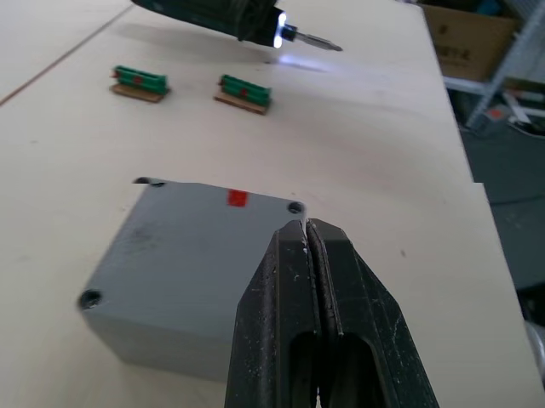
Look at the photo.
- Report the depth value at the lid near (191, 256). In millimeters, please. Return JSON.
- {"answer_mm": 133}
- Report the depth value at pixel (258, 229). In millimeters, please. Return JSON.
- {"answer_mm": 145}
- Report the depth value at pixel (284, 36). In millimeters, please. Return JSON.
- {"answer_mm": 338}
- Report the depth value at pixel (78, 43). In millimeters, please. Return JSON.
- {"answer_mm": 334}
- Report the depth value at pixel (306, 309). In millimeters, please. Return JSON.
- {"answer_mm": 62}
